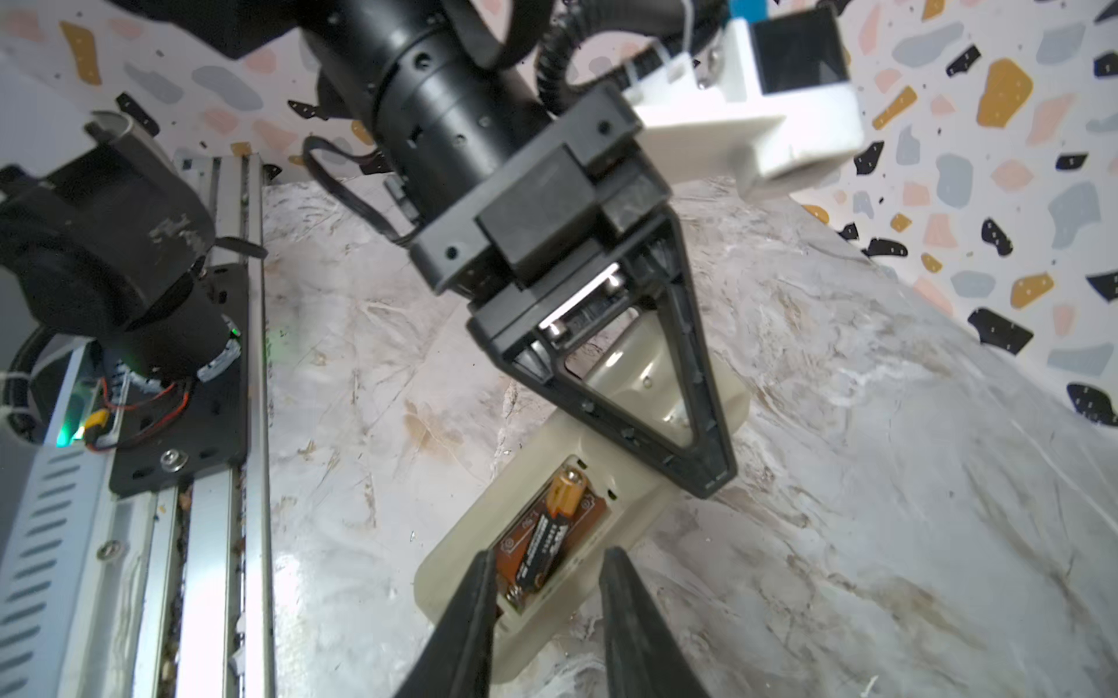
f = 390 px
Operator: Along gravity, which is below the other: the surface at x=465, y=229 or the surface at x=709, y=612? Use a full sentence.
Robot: The one that's lower is the surface at x=709, y=612.
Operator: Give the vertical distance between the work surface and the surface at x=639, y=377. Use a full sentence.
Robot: Relative to the work surface, the height of the surface at x=639, y=377 is 178 millimetres.
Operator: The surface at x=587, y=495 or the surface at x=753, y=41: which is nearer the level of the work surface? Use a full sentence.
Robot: The one that's lower is the surface at x=587, y=495.
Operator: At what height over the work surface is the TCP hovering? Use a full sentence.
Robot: To bring its tips level with the work surface, the hand must descend 175 millimetres.
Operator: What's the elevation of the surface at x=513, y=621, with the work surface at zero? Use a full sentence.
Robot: Measured up from the work surface, the surface at x=513, y=621 is at 122 millimetres.
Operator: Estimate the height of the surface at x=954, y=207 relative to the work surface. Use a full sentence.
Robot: Relative to the work surface, the height of the surface at x=954, y=207 is 80 millimetres.
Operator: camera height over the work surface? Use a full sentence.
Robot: The lens's height over the work surface is 279 millimetres.
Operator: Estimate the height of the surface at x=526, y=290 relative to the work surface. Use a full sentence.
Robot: Relative to the work surface, the height of the surface at x=526, y=290 is 204 millimetres.
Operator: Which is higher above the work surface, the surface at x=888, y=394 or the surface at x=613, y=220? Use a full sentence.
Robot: The one that's higher is the surface at x=613, y=220.
